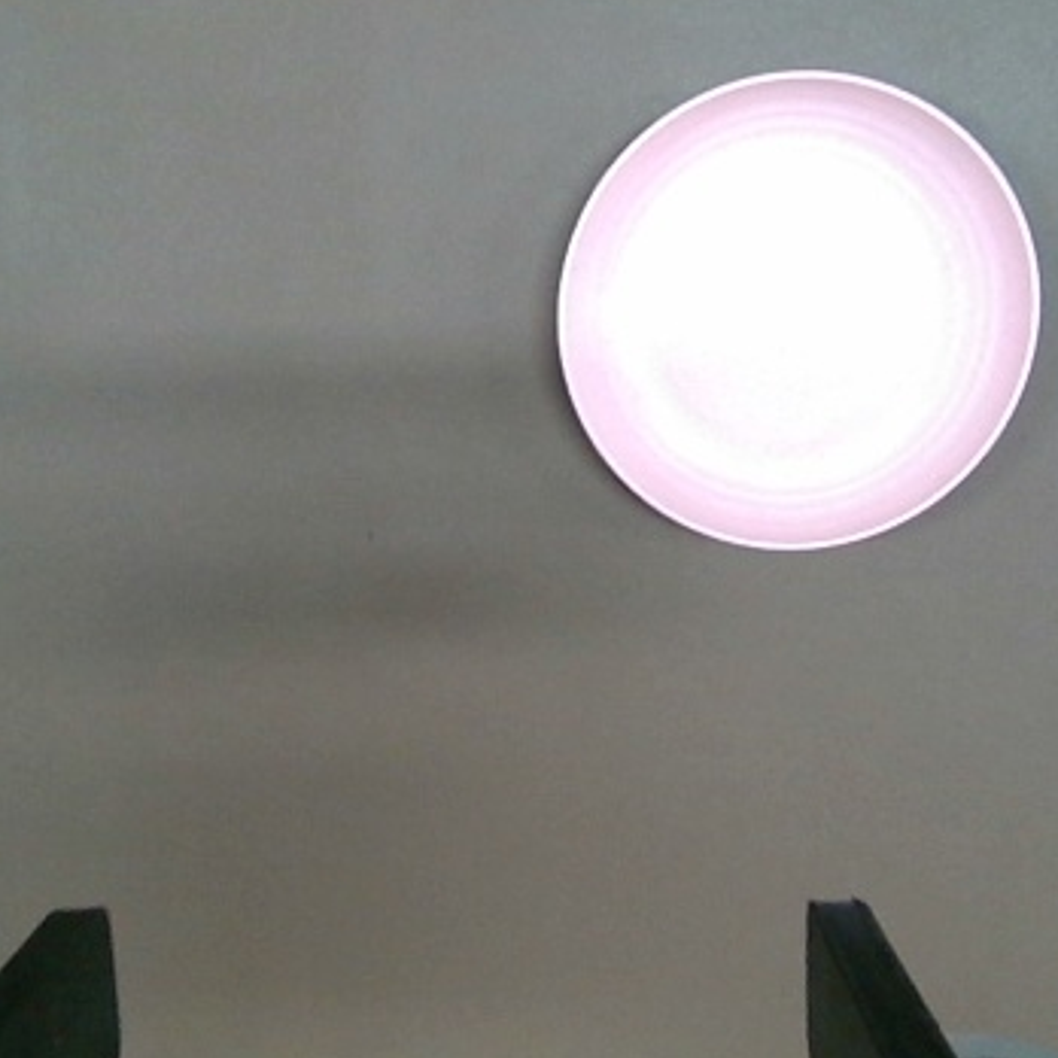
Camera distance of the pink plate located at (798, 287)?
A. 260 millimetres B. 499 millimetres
B
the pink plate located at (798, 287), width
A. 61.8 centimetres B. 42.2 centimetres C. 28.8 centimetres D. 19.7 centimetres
D
